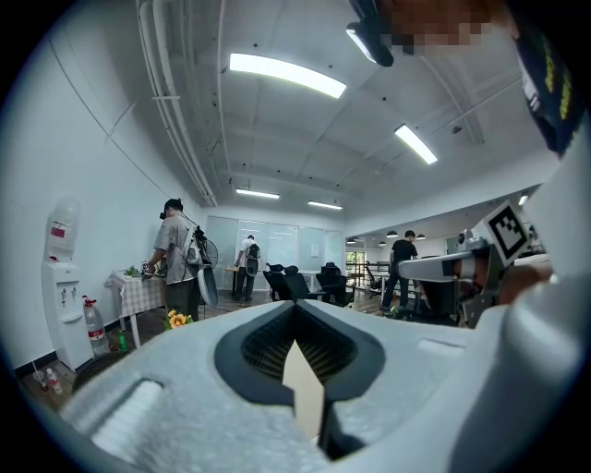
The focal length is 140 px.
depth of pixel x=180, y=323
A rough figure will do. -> approximately 36 cm
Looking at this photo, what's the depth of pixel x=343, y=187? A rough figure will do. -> approximately 479 cm
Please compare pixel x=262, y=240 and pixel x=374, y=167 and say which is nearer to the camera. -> pixel x=374, y=167
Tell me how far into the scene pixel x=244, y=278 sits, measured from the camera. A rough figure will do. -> approximately 344 cm
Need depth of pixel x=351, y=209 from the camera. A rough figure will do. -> approximately 557 cm
